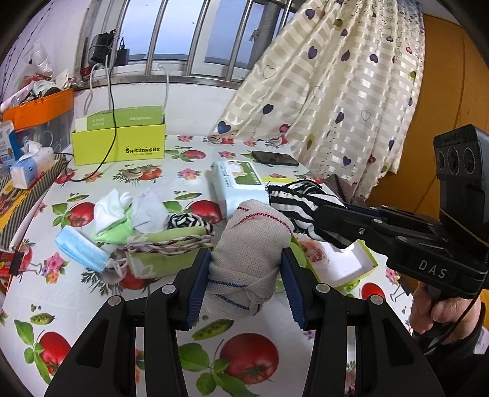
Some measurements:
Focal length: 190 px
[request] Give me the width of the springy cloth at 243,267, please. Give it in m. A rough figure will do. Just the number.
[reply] 0.04
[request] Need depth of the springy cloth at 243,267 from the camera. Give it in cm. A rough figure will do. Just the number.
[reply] 10
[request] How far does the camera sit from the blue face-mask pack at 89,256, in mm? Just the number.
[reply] 174
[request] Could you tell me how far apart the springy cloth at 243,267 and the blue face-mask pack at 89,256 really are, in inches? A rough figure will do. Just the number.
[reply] 8
